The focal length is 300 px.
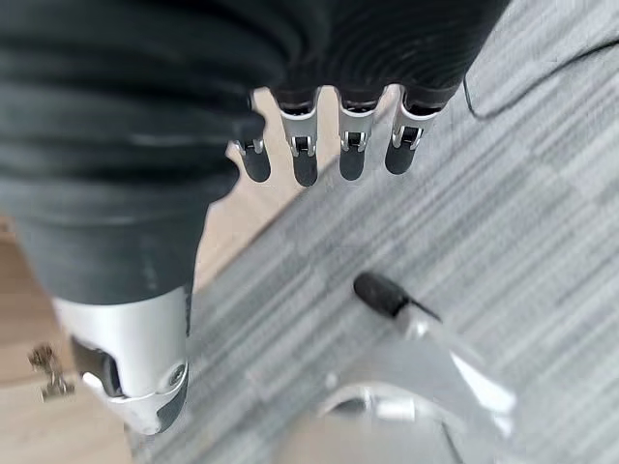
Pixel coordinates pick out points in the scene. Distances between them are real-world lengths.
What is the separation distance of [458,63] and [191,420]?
0.783 metres

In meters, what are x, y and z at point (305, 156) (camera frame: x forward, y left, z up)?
(0.174, -0.006, 0.051)

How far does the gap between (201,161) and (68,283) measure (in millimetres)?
34

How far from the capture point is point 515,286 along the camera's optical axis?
1.846ft

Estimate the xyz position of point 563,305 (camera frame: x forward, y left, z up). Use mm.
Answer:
(541, -476, -107)

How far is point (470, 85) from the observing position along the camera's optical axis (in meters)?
0.635

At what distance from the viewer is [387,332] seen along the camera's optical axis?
1.981 feet

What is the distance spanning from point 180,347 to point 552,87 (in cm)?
81.3

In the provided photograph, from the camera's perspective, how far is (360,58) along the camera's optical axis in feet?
0.228

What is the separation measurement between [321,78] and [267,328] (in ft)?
2.068

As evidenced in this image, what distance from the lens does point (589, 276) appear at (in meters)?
0.537

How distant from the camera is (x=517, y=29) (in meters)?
0.627

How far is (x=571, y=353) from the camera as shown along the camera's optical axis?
528mm

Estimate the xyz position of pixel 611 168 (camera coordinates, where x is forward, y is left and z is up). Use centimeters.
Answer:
(55.1, -57.9, 14.0)

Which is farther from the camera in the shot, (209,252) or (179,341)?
(209,252)

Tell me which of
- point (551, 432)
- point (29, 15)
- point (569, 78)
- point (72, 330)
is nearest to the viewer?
point (29, 15)

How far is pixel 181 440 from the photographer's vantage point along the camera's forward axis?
0.674 m

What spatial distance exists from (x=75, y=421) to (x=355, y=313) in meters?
0.556

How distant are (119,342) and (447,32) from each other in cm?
9.7

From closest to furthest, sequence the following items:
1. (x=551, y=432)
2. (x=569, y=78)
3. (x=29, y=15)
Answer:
(x=29, y=15)
(x=551, y=432)
(x=569, y=78)

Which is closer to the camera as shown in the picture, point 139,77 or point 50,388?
point 139,77

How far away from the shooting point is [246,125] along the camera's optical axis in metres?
0.068

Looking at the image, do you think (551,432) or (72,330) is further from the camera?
(551,432)
